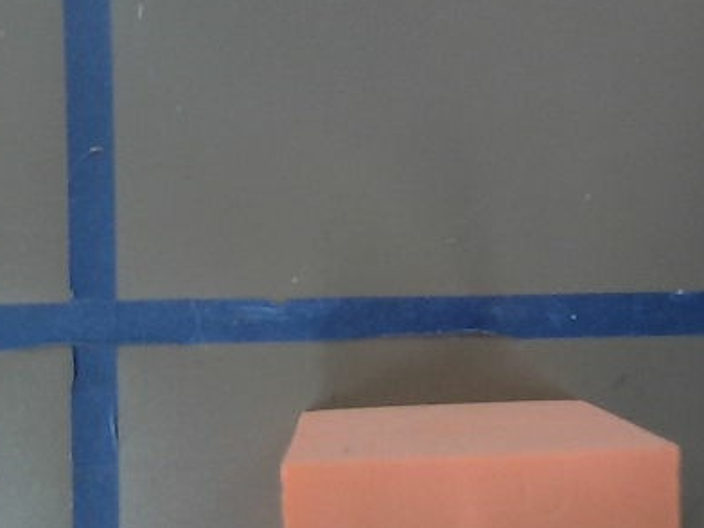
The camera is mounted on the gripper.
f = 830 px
Query: i need the depth for point x=151, y=128
Result: 186 mm.
Query: So how far away from us is point x=656, y=458 in this picture?
Result: 125 mm.
Query: How far do you reckon point x=151, y=128 is from point x=597, y=439?
Result: 114 mm.
